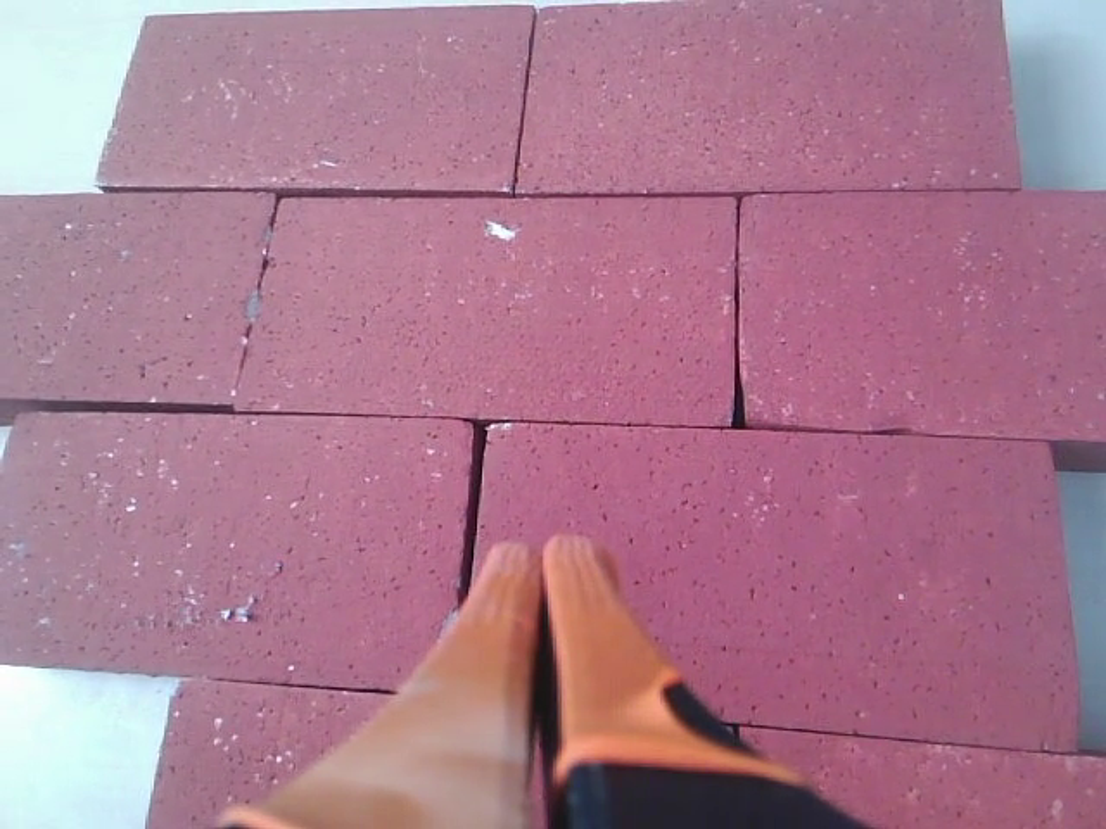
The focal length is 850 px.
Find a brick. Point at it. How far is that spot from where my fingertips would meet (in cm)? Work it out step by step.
Where the fingertips would meet: pixel (546, 603), depth ≈ 12.0 cm
Brick: pixel (489, 310), depth ≈ 41.4 cm
Ahead = object depth - fingertip depth = 41.4 - 12.0 = 29.4 cm
Right of the fingertips ≈ -2.9 cm
Down from the fingertips ≈ -6.5 cm
Total distance = sqrt(ahead^2 + right^2 + down^2) = sqrt(29.4^2 + (-2.9)^2 + (-6.5)^2) = 30.2 cm
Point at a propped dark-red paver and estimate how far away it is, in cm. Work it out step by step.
Position in the image: (835, 582)
Edges: (773, 724), (787, 434)
Apparent size = sqrt((787 - 773)^2 + (724 - 434)^2) = 290 px
Actual size ≈ 11.7 cm
Depth = focal length * actual size / apparent size = 850 * 11.7 / 290 = 34.3 cm
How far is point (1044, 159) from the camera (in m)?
0.452
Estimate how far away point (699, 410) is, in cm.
38.2
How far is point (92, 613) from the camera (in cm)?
39.1
